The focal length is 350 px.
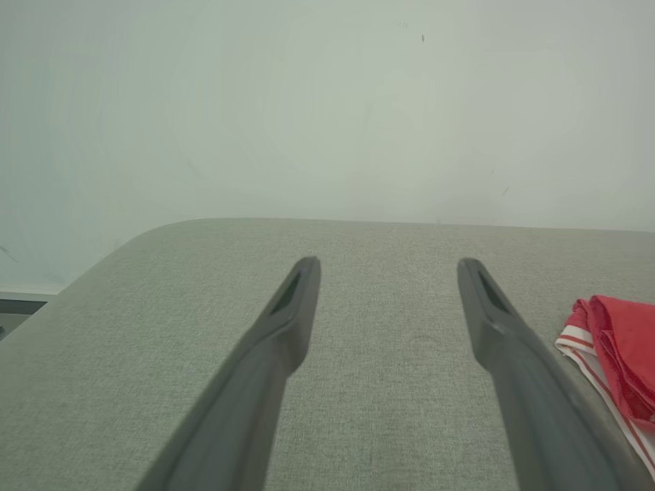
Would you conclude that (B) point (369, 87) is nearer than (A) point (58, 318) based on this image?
No

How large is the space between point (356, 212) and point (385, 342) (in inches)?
17.22

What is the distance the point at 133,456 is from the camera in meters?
0.212

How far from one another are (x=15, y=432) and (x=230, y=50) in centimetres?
56.3

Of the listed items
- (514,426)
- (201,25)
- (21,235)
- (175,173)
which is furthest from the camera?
(21,235)

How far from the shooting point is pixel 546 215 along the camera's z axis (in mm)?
633

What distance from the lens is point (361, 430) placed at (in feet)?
0.686

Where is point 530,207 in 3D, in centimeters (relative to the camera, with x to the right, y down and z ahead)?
(40.3, -7.7, 63.0)

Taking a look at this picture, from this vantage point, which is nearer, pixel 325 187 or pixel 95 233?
pixel 325 187

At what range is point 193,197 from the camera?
70.4 cm

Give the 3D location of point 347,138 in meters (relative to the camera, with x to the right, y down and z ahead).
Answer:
(0.039, -0.192, 0.619)

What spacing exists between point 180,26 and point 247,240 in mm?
388

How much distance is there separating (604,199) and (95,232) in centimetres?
103.7

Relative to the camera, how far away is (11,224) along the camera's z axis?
2.570 ft

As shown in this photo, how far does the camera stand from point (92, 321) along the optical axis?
12.98 inches

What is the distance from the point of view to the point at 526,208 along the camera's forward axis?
2.074 ft

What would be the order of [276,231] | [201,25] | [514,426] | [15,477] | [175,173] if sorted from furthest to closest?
[175,173]
[201,25]
[276,231]
[15,477]
[514,426]

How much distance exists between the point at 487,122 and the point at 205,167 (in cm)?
52.1

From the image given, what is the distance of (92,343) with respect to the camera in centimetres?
30.2

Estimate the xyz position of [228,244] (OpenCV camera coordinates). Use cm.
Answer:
(-12.1, -0.2, 44.7)

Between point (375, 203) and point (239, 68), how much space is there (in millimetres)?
325

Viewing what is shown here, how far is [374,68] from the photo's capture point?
56.7 cm
